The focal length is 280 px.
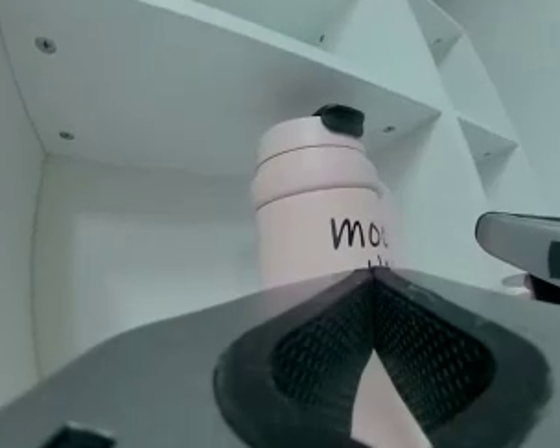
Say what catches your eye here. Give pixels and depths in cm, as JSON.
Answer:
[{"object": "cup", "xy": [312, 205], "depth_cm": 16.5}, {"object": "shelf board", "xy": [198, 30], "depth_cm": 13.9}]

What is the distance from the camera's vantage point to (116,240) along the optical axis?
31.0 cm

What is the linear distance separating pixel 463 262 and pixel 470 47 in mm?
510

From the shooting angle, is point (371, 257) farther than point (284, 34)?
No

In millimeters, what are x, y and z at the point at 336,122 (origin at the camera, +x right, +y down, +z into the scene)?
(35, -65, 170)

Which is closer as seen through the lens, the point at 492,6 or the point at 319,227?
the point at 319,227

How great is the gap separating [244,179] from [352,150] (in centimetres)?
23.4

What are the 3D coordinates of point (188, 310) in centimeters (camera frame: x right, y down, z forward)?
(-10.3, 9.8, 33.3)

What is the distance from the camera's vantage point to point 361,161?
0.583ft

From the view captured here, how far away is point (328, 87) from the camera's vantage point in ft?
0.654

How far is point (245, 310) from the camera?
94 mm

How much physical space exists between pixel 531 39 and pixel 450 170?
77.4 centimetres

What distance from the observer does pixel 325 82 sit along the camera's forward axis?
7.57 inches

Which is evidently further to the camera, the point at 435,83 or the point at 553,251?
the point at 435,83

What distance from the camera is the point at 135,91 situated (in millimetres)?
191

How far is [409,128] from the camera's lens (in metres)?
0.276

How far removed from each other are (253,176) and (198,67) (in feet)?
0.724

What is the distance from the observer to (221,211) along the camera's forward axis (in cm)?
36.9
